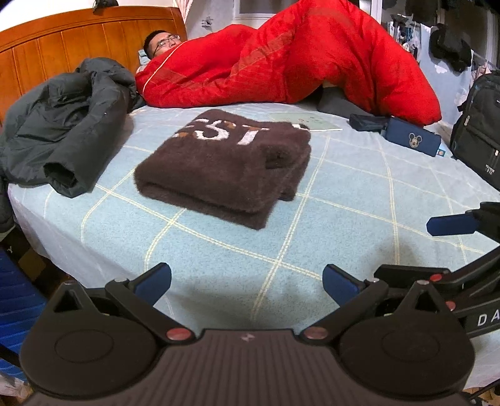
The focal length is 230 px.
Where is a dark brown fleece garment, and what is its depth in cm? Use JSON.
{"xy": [228, 166], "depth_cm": 30.8}
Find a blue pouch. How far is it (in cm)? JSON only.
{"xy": [402, 133], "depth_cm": 57.8}
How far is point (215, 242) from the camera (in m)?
0.29
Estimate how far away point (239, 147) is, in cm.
34.3
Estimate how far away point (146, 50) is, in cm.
95.0
